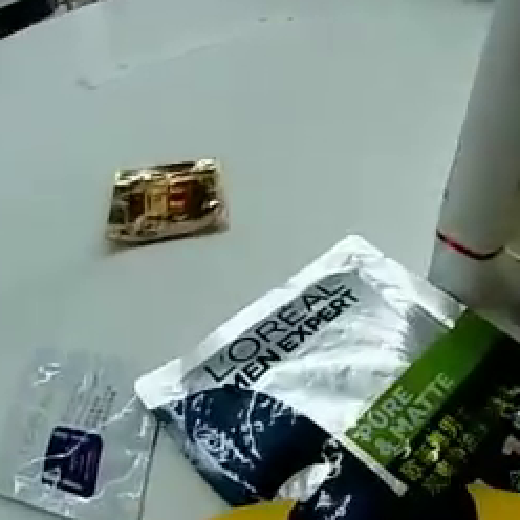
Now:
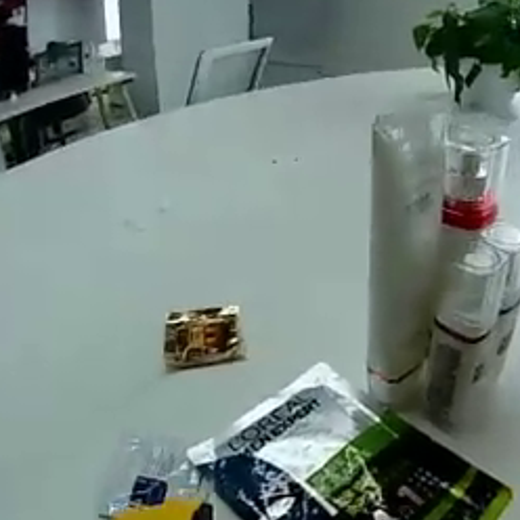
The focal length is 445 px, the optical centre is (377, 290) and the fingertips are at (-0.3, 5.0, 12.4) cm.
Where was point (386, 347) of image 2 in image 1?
[488, 201]
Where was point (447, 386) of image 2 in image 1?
out of view
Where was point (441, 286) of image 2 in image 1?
out of view
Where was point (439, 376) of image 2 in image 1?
out of view
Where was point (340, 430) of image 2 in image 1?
[395, 342]
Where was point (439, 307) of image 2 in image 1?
out of view
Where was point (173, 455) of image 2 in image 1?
[113, 388]
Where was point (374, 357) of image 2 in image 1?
[463, 217]
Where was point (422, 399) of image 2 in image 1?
[514, 290]
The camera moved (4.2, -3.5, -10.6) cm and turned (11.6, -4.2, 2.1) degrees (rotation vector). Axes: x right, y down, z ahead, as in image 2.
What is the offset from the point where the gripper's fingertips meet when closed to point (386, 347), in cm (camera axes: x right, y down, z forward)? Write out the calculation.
Same point in image 1: (488, 201)
Lens distortion: small
Without the rotation = (488, 201) rotated by (-11.6, 4.2, -2.1) degrees = (519, 287)
Disparity in x = 519 - 386 = 133 px
Pixels from centre = 519 - 377 = 142 px
Depth = (focal length · move right - pixels from centre · move ahead) / disparity = (445 · 4.2 - 142 · (-10.6)) / 133 = (1869 - (-1505.2)) / 133 = 3374.2 / 133 = 25.4 cm
Right of the camera = (x - centre x) · depth / focal length = (386 - 377) · 25.4 / 445 = 0.5 cm
Down from the camera = (y - centre y) · depth / focal length = (347 - 290) · 25.4 / 445 = 3.3 cm
From the fingertips = (right, down, depth) - fingertips = (0.5, 3.3, 25.4) - (-0.3, 5.0, 12.4) = (0.8, -1.7, 13.0) cm
If I closed now, would that point be between the fingertips? no
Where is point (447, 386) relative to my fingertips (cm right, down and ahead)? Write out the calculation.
Same point in image 1: out of view, so can't triangulate
Depth ≈ 24.7 cm
Right of the camera ≈ 4.0 cm
Down from the camera ≈ 5.5 cm
From the fingertips = (right, down, depth) - fingertips = (4.0, 5.5, 24.7) - (-0.3, 5.0, 12.4) = (4.3, 0.5, 12.3) cm
If I closed now, would that point be between the fingertips? no
